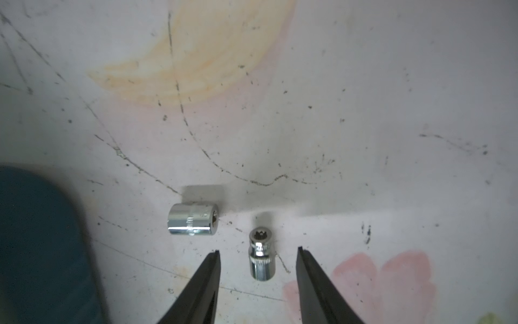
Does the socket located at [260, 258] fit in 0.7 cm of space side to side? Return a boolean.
false

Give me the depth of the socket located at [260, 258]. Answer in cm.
10.9

